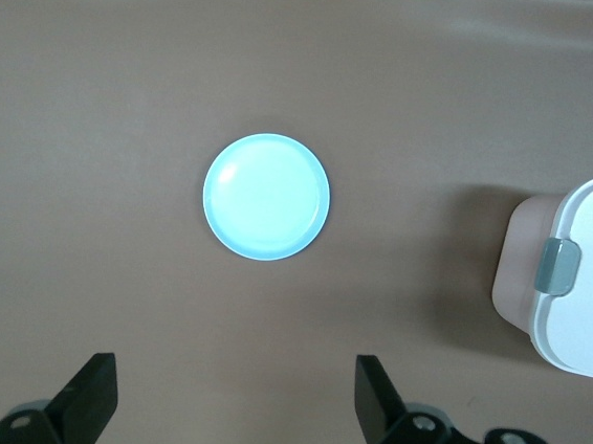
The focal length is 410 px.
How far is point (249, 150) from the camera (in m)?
0.600
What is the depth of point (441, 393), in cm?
63.5
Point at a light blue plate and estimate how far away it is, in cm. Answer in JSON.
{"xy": [265, 198], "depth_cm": 60.7}
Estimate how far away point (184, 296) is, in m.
0.627
